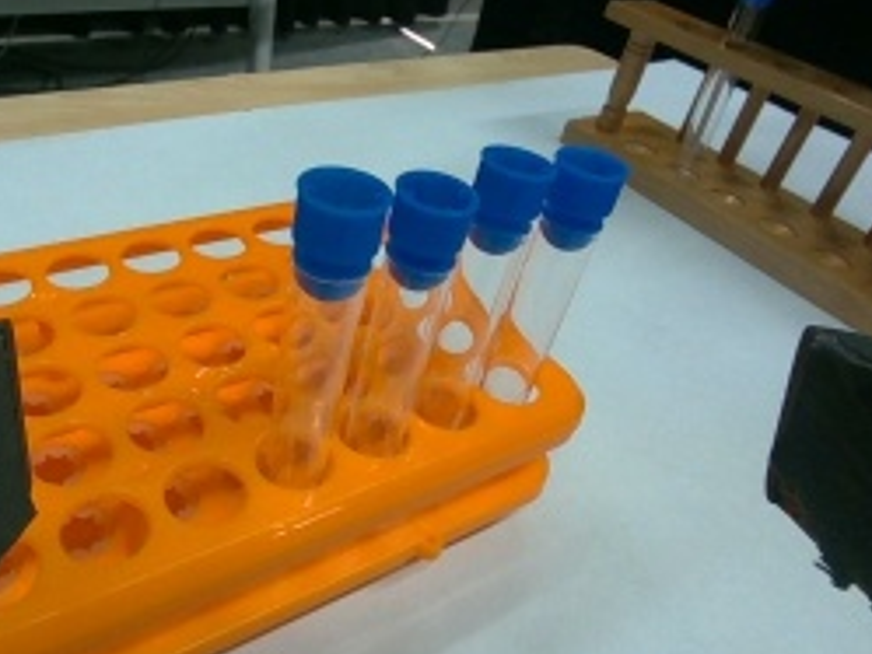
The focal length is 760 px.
- Sliding the orange rack at (173, 557) straight sideways out of the frame, which way is the longer trip, right or left?
A: right
B: left
- A
- After a left-right mirror of this image, would the part of the orange rack at (173, 557) sit in the right or left half?
A: left
B: right
- B
